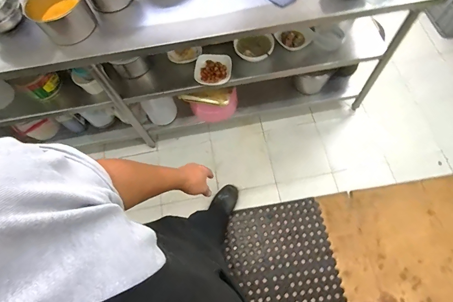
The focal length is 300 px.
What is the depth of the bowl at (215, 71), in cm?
130.2
